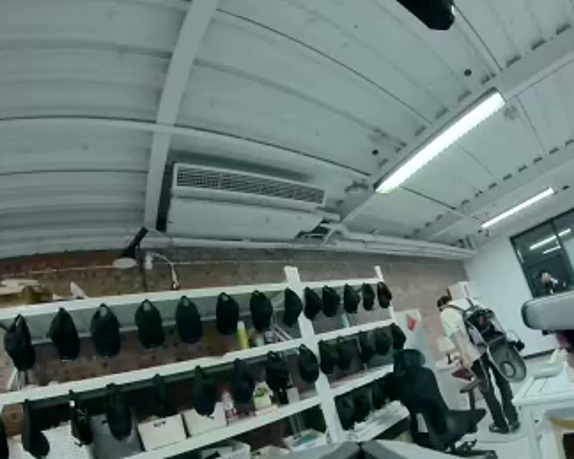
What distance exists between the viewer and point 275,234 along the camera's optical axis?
105.39 inches

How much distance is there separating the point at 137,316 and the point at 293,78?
1.634 meters

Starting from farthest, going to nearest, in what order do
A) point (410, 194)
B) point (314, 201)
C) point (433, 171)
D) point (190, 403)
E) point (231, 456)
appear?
point (410, 194)
point (433, 171)
point (314, 201)
point (190, 403)
point (231, 456)

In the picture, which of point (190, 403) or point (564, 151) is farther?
point (564, 151)

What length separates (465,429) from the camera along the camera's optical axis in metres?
1.206

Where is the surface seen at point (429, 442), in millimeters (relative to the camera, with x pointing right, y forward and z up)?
(957, 1287, -1459)

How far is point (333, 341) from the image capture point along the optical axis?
71.78 inches

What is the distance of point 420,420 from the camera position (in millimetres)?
1416

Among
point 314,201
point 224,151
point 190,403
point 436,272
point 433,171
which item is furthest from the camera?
point 436,272

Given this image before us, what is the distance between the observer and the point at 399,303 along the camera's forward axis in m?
3.207

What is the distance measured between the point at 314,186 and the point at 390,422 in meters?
2.083

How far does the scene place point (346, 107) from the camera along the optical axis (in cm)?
193.0

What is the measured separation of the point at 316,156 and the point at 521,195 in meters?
3.409

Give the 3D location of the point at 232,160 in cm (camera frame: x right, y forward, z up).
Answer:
(-42.6, 220.5, 54.6)

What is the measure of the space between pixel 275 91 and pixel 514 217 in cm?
478.2

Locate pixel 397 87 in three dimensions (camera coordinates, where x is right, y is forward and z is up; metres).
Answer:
(0.732, 1.809, 1.057)

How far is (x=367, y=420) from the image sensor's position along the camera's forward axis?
5.364ft

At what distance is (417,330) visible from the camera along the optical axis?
2301 mm

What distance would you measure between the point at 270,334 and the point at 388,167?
6.121 feet

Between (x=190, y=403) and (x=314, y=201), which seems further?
(x=314, y=201)

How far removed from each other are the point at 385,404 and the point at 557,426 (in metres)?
1.324

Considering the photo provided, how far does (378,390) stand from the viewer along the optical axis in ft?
5.596
